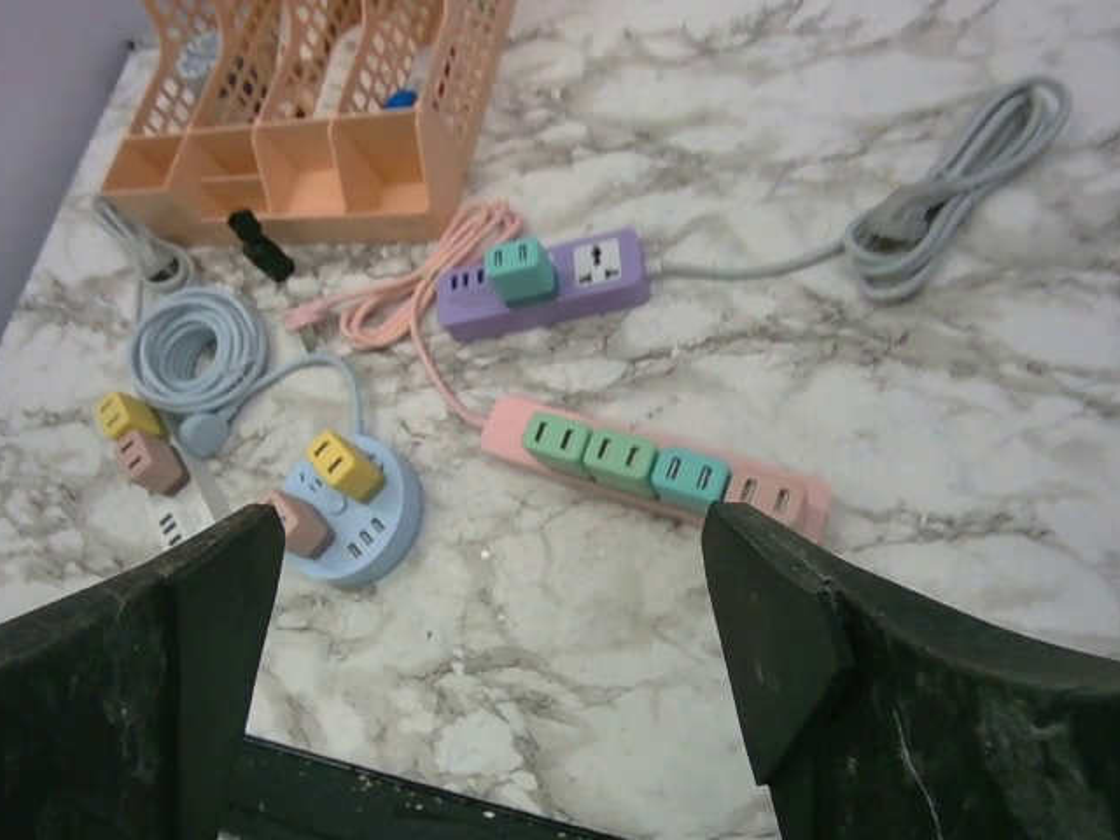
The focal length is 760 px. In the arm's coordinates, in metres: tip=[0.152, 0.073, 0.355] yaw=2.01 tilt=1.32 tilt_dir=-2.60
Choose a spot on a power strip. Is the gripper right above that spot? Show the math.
Power strip: pixel (660, 473)
Where the gripper would land: (711, 681)
Offset right in the picture ~ -0.008 m
Offset up in the picture ~ 0.105 m
Picture right, in the arm's axes = (cos(yaw), sin(yaw)) = (cos(2.01), sin(2.01)) = (-0.425, 0.905)
Picture up, in the arm's axes = (-sin(yaw), cos(yaw)) = (-0.905, -0.425)
Move = offset right * picture right + offset up * picture up = -0.008 * (-0.425, 0.905) + 0.105 * (-0.905, -0.425) = (-0.092, -0.052) m
New position = tip + move = (0.152, 0.073) + (-0.092, -0.052) = (0.060, 0.021) m
Distance to move = sqrt((-0.092)**2 + (-0.052)**2) = 0.106 m
Lined up (within 0.02 m)? 0.106 >= 0.02, so no
